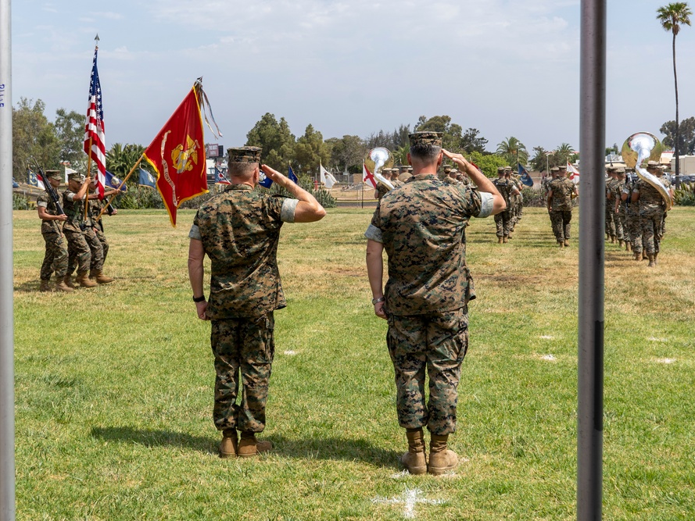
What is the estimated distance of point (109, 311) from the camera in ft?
39.5

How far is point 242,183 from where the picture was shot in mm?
5580

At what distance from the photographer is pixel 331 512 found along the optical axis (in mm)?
4664

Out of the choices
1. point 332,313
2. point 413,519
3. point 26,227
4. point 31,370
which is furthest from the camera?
point 26,227

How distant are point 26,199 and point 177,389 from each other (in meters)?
43.0

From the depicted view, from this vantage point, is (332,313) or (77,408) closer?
(77,408)

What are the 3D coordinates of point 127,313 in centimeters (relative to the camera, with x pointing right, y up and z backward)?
(-302, -73, -1184)

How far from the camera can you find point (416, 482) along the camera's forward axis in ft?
16.7

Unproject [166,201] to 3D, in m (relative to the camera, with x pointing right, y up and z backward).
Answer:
(-2.90, 0.96, -13.85)

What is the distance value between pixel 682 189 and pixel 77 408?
4703 cm

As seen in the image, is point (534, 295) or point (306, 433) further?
point (534, 295)

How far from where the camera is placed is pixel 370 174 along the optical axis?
110 ft

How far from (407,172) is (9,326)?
20.9 m

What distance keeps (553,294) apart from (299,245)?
434 inches

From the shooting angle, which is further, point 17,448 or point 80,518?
point 17,448

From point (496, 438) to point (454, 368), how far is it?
950mm

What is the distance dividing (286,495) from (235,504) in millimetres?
301

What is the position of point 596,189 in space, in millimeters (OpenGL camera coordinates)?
(603, 172, -2093)

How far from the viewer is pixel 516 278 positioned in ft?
50.4

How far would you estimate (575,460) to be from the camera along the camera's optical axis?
552 centimetres

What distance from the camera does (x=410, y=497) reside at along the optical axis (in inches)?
191

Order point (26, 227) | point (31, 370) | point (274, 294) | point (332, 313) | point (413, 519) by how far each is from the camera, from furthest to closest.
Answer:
point (26, 227), point (332, 313), point (31, 370), point (274, 294), point (413, 519)

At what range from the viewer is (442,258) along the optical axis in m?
5.19
